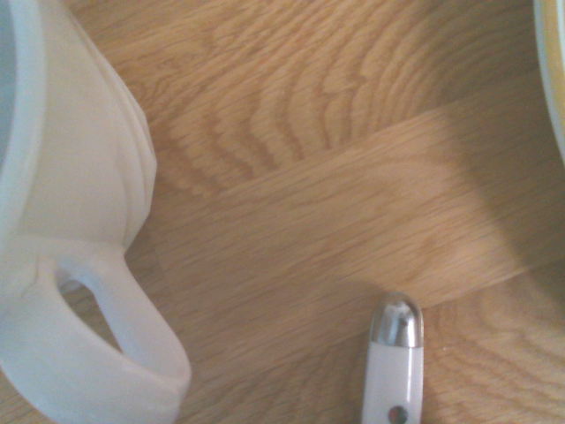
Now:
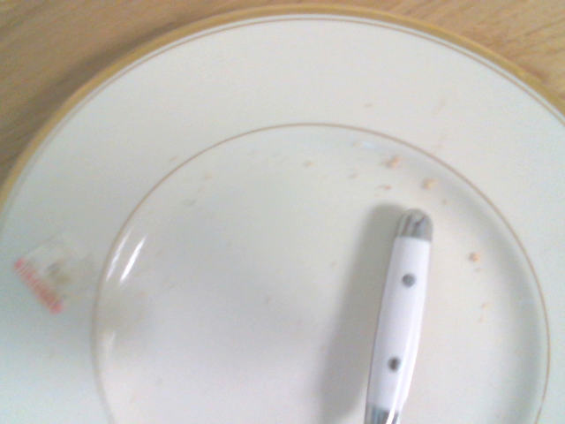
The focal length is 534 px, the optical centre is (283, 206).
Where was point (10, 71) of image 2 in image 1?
out of view
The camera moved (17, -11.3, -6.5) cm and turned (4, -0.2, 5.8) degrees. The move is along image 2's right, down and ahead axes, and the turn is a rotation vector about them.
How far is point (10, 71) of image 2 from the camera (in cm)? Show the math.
In image 1: out of view, so can't triangulate
Depth ~ 20.9 cm
